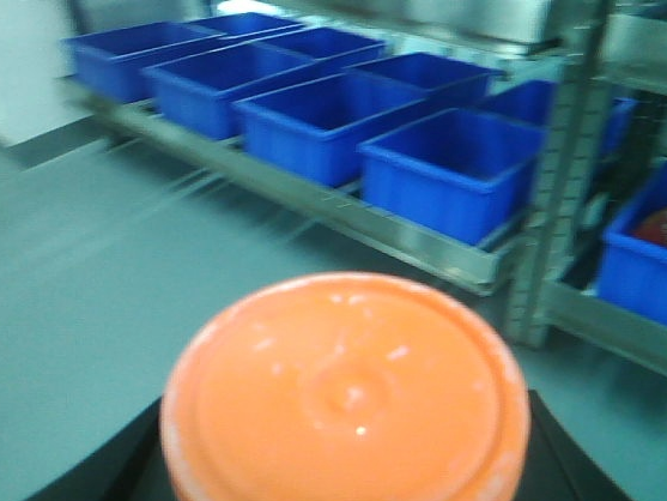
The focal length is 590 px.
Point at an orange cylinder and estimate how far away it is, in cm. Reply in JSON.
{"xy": [346, 412], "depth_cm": 9.0}
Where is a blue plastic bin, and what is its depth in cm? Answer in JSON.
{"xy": [423, 186], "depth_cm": 131.3}
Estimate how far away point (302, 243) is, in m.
1.914
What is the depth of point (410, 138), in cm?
149.3
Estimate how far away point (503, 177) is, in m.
1.263
